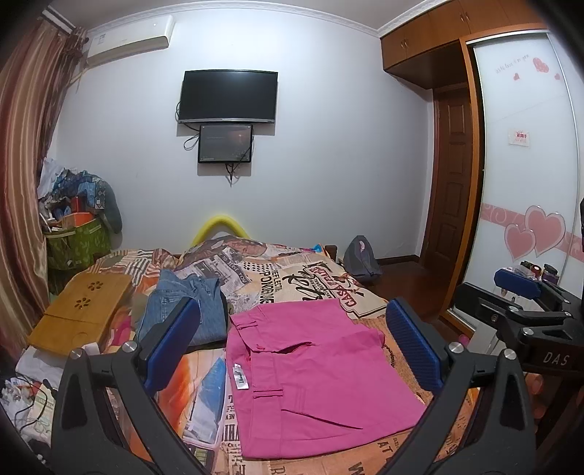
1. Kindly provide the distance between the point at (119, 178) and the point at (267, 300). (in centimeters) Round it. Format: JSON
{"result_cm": 164}
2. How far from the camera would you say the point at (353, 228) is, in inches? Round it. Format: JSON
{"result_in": 80}
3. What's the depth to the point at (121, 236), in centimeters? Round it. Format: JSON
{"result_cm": 147}
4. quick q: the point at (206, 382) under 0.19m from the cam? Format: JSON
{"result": false}
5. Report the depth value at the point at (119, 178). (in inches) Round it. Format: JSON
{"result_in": 53}
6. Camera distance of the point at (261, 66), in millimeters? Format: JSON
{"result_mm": 1403}
